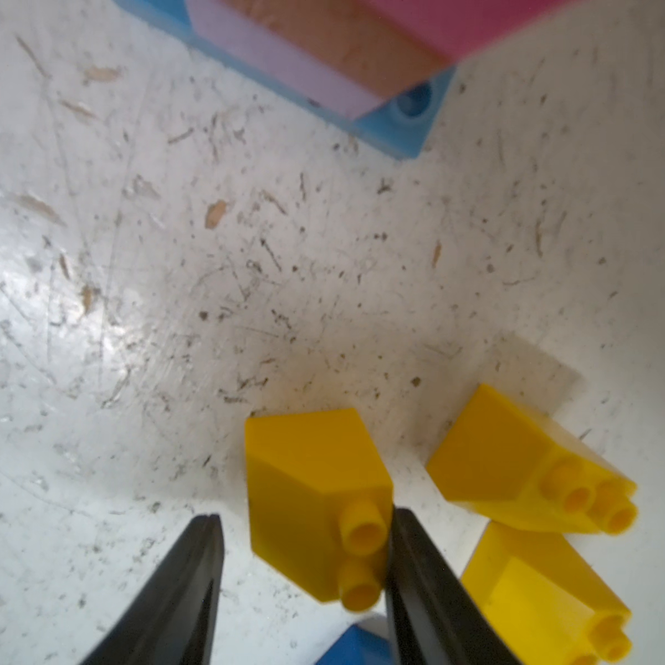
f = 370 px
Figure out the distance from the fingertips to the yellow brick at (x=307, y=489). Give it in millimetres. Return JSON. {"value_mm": 27}
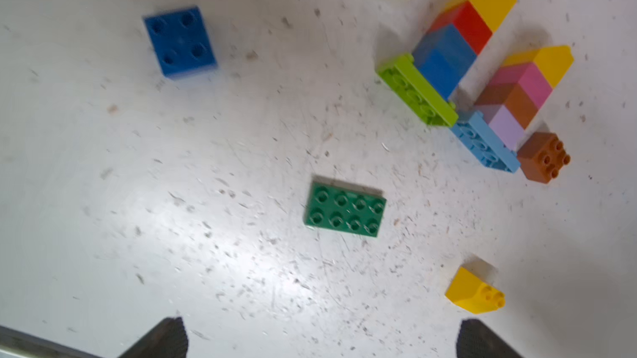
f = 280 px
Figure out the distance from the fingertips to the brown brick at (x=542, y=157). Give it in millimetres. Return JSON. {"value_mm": 252}
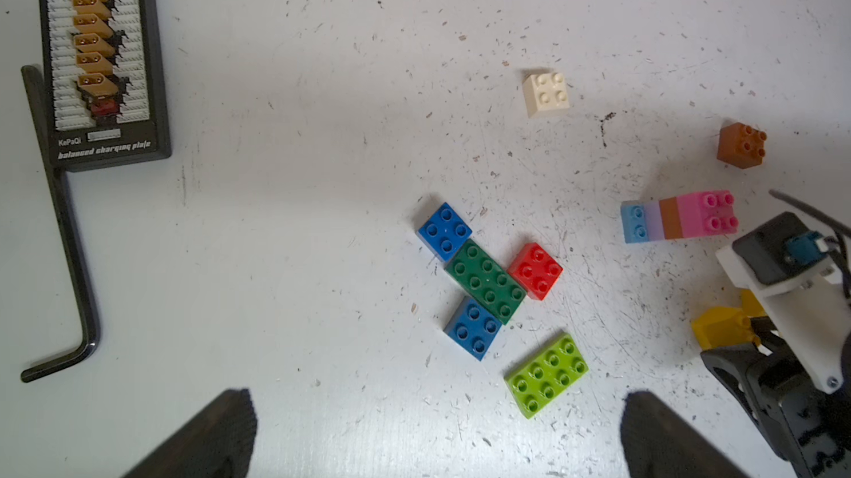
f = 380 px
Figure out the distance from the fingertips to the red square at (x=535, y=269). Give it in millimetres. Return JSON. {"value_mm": 224}
